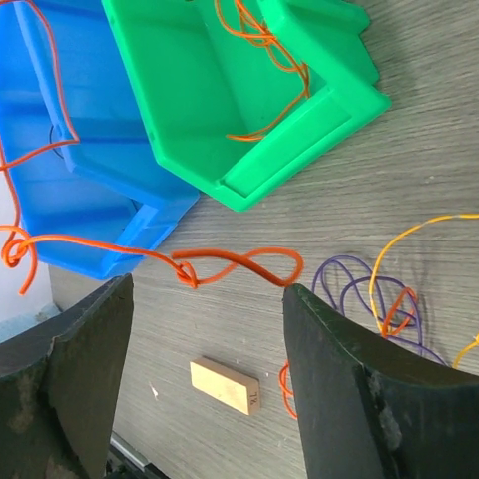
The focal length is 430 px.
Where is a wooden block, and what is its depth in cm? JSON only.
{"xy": [232, 386], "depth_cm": 34.7}
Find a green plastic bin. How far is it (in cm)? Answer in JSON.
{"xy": [214, 90], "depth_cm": 30.6}
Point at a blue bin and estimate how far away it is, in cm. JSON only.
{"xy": [76, 207], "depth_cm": 43.1}
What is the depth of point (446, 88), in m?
0.205
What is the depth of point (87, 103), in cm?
32.2
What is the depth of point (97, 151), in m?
0.304
